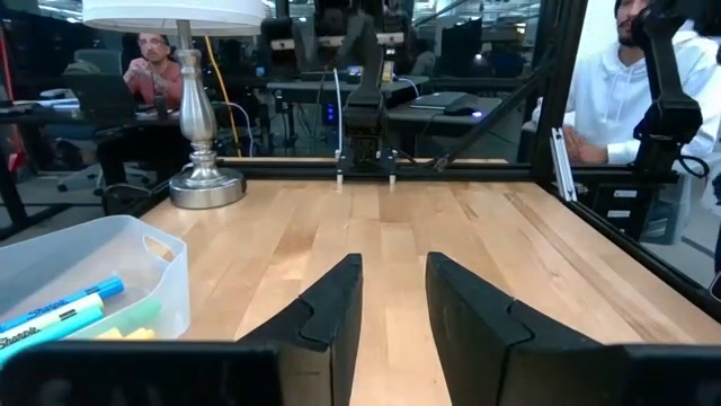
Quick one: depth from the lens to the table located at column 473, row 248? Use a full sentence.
The depth of the table located at column 473, row 248 is 19.0 in.

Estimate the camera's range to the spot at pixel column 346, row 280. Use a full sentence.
Relative to the camera, the spot at pixel column 346, row 280 sits at a depth of 3.3 in.

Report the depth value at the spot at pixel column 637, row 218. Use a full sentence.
The depth of the spot at pixel column 637, row 218 is 29.3 in.

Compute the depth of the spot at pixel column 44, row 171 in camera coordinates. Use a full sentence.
Along the camera's viewing axis, the spot at pixel column 44, row 171 is 117.9 in out.

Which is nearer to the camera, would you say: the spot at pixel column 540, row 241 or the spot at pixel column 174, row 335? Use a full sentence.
Between the spot at pixel column 540, row 241 and the spot at pixel column 174, row 335, the one closer to the camera is the spot at pixel column 174, row 335.

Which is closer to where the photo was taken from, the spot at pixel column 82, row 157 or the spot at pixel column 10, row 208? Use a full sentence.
For the spot at pixel column 82, row 157 versus the spot at pixel column 10, row 208, closer to the camera is the spot at pixel column 10, row 208.

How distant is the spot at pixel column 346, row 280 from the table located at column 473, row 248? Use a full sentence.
Going straight from the table located at column 473, row 248 to the spot at pixel column 346, row 280 covers 16.9 in.

